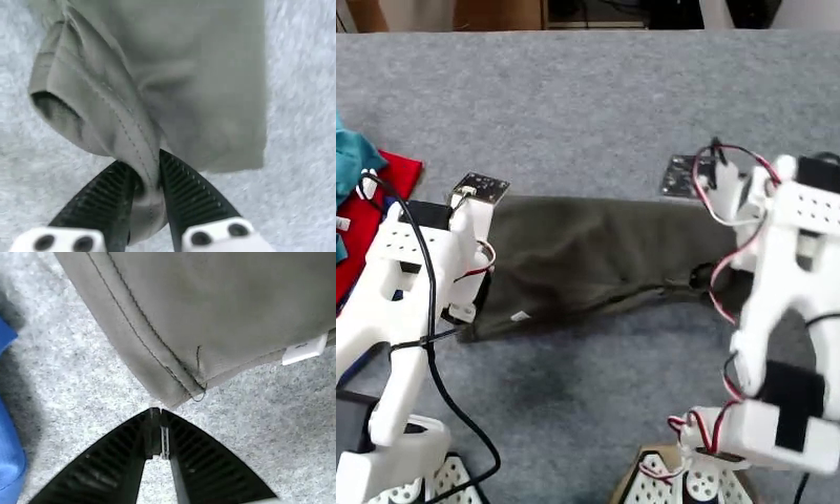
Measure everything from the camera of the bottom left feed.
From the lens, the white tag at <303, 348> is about 14.2 cm away.
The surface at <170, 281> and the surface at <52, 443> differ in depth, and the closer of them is the surface at <170, 281>.
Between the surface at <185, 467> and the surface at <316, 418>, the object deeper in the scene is the surface at <316, 418>.
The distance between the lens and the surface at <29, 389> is 16.8 cm.
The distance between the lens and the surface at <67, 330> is 14.9 cm.
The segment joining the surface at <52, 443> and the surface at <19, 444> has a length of 2.5 cm.
